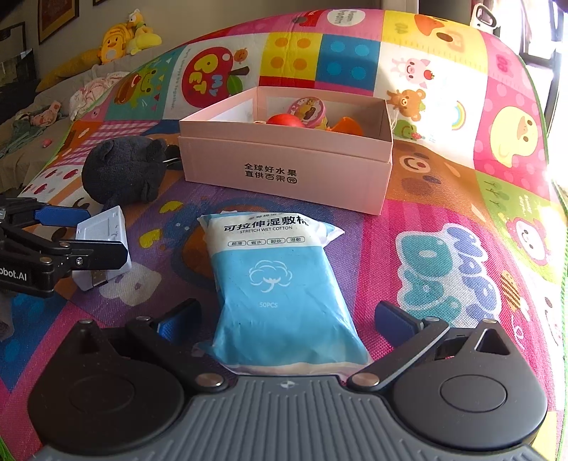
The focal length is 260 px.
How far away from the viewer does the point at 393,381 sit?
Roughly 0.055 m.

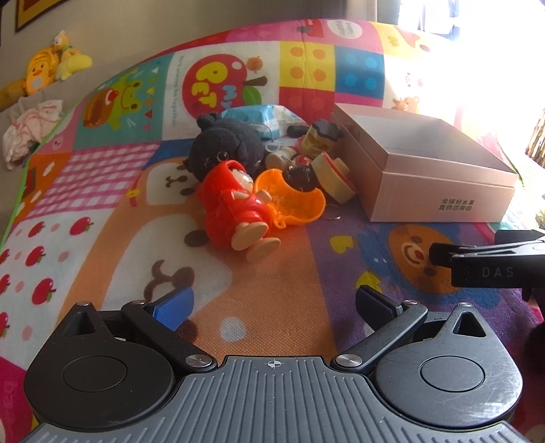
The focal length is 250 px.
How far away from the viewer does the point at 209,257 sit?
Roughly 0.189 m.

